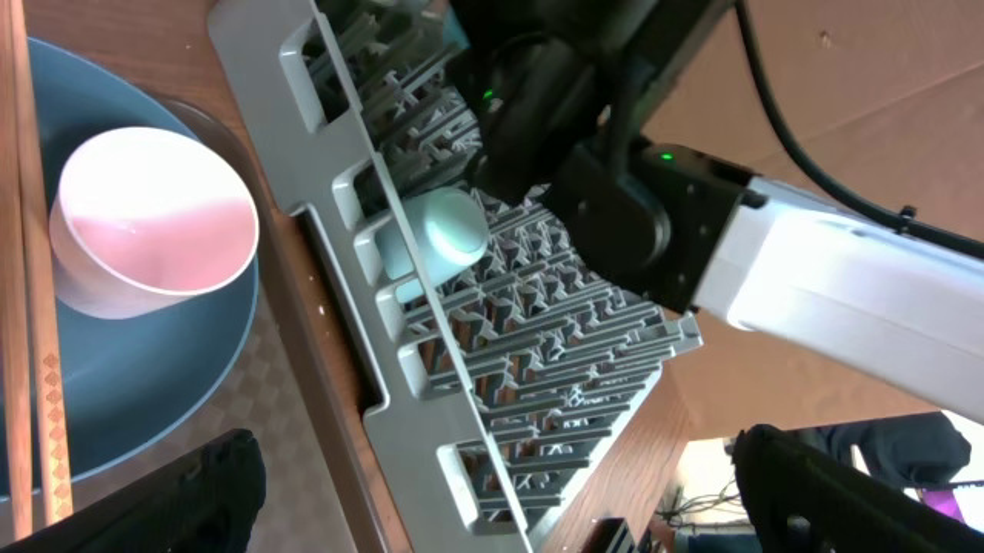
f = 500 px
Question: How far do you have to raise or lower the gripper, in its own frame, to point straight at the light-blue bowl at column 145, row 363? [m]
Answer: Move the gripper 0.080 meters down.

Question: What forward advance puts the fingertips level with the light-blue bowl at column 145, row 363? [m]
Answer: Still 0.138 meters.

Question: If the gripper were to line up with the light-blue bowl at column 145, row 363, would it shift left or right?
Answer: I'm going with left.

